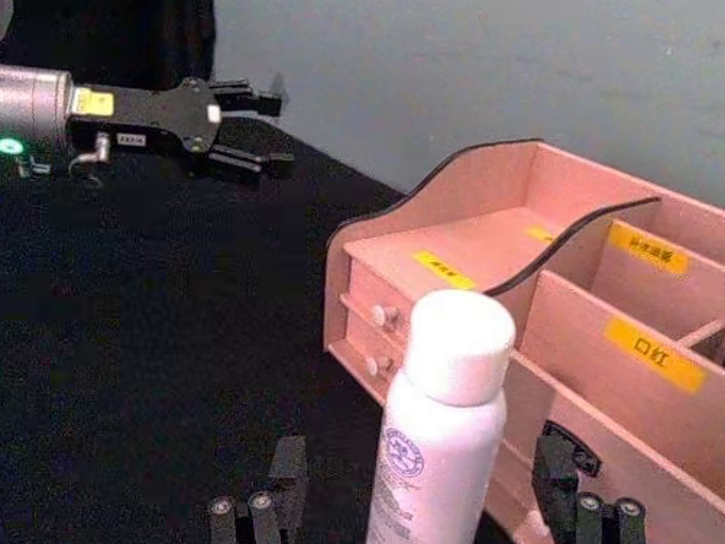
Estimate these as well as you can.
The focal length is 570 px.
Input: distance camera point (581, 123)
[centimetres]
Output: ~48.8 centimetres
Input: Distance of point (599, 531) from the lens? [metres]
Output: ~0.126 metres
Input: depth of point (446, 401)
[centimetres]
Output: ~18.5 centimetres
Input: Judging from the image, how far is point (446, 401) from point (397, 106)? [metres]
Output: ~0.544 metres
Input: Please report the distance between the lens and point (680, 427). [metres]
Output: ~0.257 metres
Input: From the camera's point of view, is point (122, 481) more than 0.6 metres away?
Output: no
